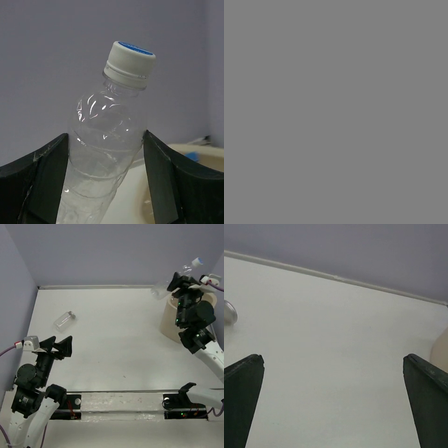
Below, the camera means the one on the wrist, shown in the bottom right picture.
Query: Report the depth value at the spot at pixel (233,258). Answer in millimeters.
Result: 696 mm
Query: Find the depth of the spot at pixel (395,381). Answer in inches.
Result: 24.0 in
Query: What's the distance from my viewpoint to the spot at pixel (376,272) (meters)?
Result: 0.869 m
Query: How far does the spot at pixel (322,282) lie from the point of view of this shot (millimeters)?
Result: 768 mm
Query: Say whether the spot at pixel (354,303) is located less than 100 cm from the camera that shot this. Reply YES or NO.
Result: YES
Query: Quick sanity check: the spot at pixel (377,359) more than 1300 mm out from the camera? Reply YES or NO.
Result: NO
